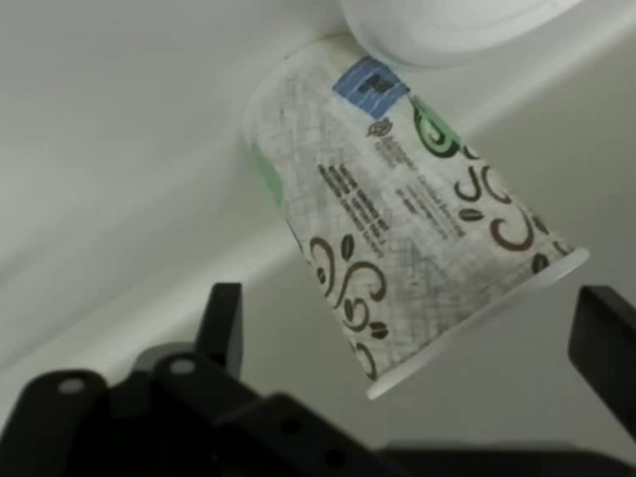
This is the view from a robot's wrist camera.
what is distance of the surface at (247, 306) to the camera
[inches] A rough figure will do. About 16 inches.
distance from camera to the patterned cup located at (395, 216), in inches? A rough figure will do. Around 8 inches.
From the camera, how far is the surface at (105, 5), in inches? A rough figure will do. Roughly 6 inches from the viewpoint.
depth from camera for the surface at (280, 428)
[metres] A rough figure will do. Around 0.09 metres.
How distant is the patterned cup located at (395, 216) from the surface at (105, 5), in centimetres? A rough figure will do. About 10 centimetres apart.
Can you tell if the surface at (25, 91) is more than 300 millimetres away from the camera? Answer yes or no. no
